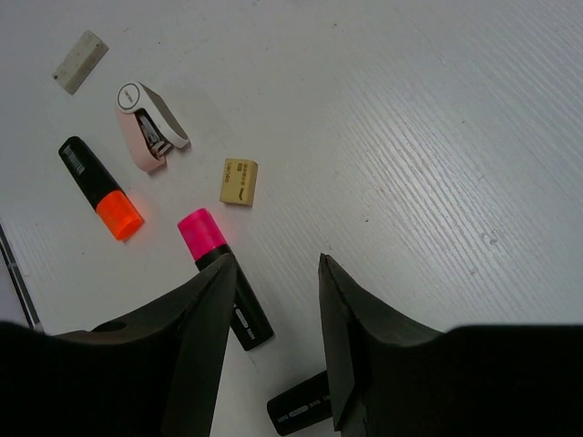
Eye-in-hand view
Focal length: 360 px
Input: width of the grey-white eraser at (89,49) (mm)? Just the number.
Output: 25
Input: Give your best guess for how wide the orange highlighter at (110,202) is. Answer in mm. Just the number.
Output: 26
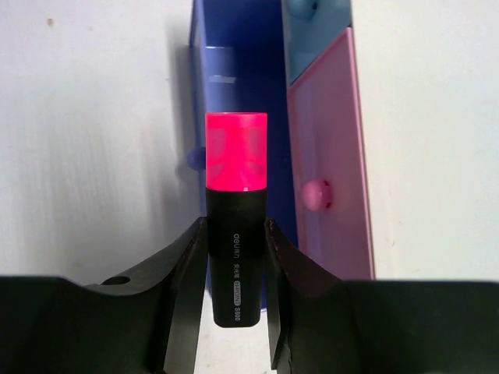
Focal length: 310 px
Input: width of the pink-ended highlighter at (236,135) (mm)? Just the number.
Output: 25
